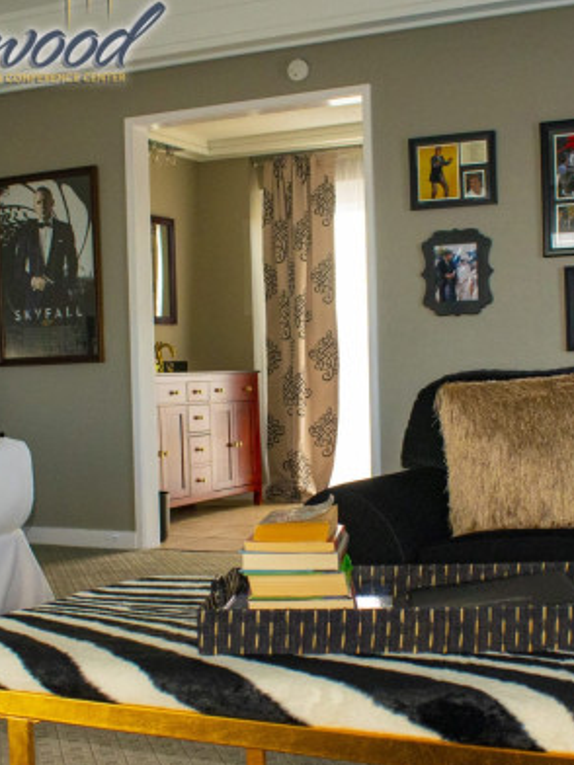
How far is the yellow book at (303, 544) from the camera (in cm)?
156.7
